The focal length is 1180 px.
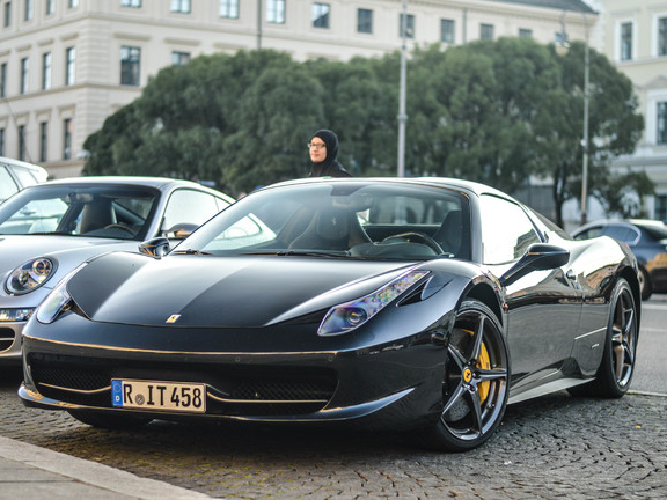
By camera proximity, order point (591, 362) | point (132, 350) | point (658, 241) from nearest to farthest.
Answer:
1. point (132, 350)
2. point (591, 362)
3. point (658, 241)

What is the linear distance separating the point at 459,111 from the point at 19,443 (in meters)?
43.2

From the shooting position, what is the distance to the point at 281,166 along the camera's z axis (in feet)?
147

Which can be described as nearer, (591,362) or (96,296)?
(96,296)

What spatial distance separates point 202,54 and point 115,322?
49.4m

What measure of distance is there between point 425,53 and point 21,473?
4648cm

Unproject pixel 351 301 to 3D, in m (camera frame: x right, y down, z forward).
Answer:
(0.07, 0.20, 4.64)

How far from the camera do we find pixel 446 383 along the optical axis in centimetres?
497

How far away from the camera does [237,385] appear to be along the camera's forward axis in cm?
453

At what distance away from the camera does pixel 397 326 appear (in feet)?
15.1

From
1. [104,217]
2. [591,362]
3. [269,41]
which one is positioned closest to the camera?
[591,362]

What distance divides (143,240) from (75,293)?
3.02 m

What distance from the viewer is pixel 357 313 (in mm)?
4601

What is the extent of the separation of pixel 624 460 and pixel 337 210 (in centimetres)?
179

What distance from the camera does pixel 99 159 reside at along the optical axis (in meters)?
53.8

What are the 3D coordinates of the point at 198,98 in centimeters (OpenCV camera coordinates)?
(-569, -638, 4978)

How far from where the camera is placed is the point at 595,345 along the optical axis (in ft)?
22.2

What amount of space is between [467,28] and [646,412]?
73214 millimetres

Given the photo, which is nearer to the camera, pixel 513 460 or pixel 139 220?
pixel 513 460

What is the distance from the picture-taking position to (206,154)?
157 ft

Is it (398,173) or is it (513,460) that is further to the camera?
(398,173)

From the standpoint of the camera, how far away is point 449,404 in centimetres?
496

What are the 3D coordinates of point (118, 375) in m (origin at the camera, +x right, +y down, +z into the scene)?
(-0.85, 0.50, 4.66)
